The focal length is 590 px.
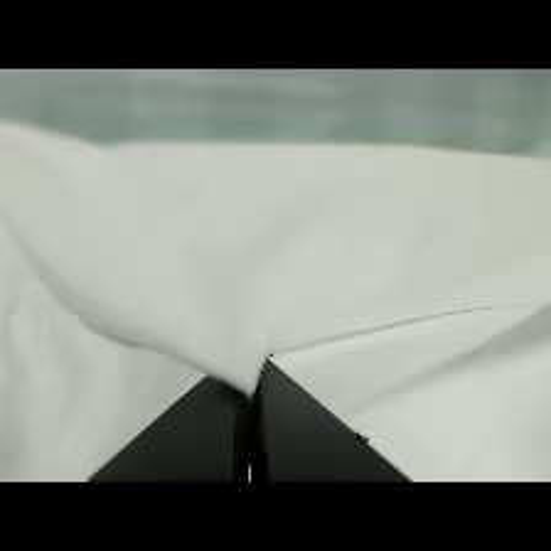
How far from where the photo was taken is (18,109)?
0.238 metres

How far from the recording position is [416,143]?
14.29 inches

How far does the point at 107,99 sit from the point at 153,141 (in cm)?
2.8

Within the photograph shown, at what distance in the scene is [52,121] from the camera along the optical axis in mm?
247

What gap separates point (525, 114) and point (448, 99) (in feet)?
0.270

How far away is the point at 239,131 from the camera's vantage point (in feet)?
0.967

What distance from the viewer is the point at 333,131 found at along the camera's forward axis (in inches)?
12.89

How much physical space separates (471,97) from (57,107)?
0.869ft

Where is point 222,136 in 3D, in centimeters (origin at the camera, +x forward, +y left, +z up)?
(29.0, 1.7, 7.3)

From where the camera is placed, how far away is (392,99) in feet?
1.134

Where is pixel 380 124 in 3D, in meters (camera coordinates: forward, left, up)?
(0.344, -0.072, 0.094)

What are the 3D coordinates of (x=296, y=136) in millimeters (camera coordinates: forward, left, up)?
(315, -21, 79)

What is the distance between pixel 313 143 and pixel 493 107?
6.05 inches

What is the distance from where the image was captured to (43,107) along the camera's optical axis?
24.3cm

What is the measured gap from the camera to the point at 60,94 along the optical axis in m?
0.245

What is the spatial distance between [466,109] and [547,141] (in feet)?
0.313

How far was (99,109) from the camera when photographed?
0.255 m
